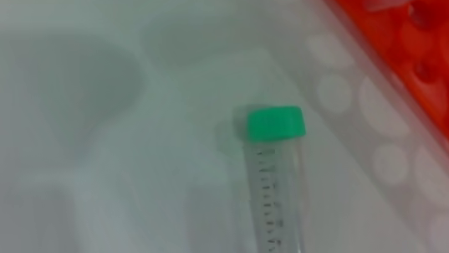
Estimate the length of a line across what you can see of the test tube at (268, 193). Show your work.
Actual size ≈ 2.0 cm
Endpoints: (250, 193), (300, 193)
Apparent size = 300 - 250 = 50 px
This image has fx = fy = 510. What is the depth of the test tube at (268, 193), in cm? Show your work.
Depth = focal length * actual size / apparent size = 510 * 2.0 / 50 = 20.4 cm
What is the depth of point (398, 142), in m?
0.214
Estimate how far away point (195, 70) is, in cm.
19.8
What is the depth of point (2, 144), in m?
0.174
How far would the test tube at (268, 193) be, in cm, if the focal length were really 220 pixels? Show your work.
Depth = focal length * actual size / apparent size = 220 * 2.0 / 50 = 8.8 cm
